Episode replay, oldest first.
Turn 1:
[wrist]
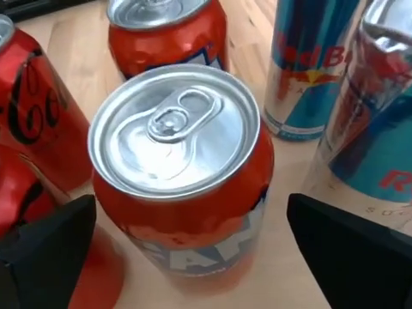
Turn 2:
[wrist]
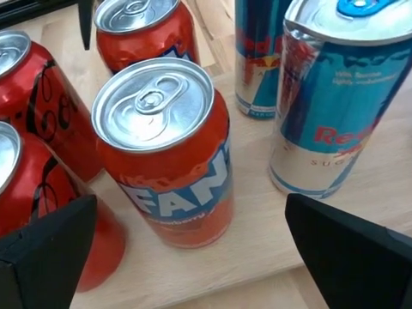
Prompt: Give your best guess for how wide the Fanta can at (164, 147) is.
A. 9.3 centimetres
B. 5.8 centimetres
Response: B. 5.8 centimetres

